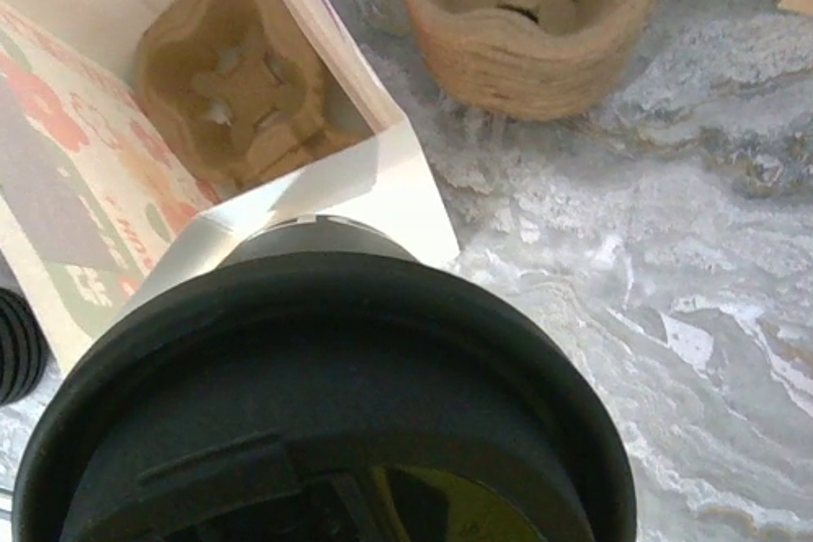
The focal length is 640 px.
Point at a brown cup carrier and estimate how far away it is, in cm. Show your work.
Pixel: (526, 43)
Edges: (420, 44), (634, 44)
Span in pixels = 634 − 420 = 214 px
Actual span ≈ 8.9 cm
Depth = focal length × actual span ÷ span in pixels = 640 × 8.9 ÷ 214 = 26.6 cm
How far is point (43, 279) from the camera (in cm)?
17.2
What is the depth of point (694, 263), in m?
0.361
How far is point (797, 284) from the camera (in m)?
0.348
